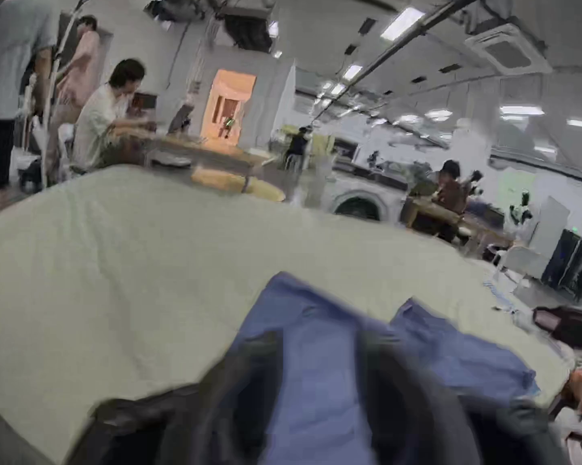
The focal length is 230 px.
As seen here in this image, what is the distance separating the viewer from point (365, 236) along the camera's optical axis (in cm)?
96.7

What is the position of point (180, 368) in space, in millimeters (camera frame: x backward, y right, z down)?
(-242, -146, 172)

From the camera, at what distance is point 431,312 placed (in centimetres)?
50.9

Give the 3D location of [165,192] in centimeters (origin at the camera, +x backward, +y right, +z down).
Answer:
(-76.3, -46.2, -14.3)

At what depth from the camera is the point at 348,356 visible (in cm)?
33.8

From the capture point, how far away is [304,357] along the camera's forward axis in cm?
31.9

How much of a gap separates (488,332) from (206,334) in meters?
0.726

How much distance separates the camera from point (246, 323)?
0.355 m

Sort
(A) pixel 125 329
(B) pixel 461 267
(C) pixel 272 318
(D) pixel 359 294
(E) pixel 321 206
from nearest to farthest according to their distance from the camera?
(A) pixel 125 329
(C) pixel 272 318
(D) pixel 359 294
(B) pixel 461 267
(E) pixel 321 206

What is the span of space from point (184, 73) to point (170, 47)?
0.877m

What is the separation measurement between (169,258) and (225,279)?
129mm

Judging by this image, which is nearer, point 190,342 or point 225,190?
point 190,342

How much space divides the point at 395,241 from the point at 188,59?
19.861 feet

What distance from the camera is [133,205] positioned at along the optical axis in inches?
23.11

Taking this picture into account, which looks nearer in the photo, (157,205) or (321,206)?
(157,205)

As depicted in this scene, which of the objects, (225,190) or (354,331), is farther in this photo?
(225,190)

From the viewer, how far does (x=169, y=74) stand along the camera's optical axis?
13.921 feet

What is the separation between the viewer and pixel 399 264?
2.513 feet

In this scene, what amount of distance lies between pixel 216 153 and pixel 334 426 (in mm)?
1167

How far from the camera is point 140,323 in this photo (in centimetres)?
27.7

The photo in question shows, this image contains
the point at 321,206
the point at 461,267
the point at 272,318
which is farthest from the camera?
the point at 321,206

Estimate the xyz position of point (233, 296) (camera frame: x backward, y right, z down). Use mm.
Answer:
(-407, -107, 116)

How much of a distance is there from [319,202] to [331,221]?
486mm
